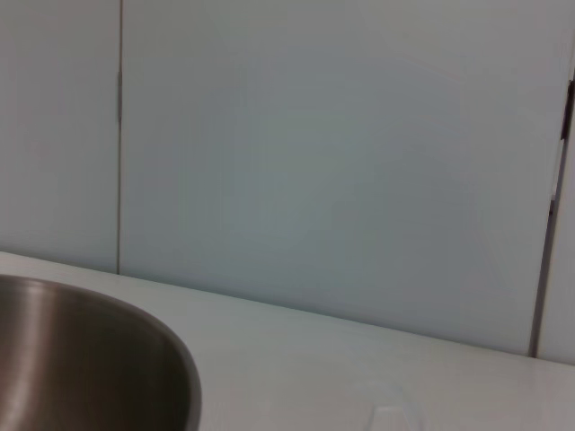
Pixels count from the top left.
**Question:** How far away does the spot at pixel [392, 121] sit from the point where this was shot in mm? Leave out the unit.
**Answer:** 455

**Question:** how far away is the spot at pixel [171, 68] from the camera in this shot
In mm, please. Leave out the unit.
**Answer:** 523

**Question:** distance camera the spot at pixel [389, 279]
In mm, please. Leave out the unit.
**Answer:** 487

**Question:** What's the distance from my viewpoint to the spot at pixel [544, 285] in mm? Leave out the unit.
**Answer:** 438

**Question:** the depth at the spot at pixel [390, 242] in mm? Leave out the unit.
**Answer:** 479

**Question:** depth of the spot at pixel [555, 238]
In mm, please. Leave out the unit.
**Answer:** 427

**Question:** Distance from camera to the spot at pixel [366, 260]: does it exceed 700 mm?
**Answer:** no

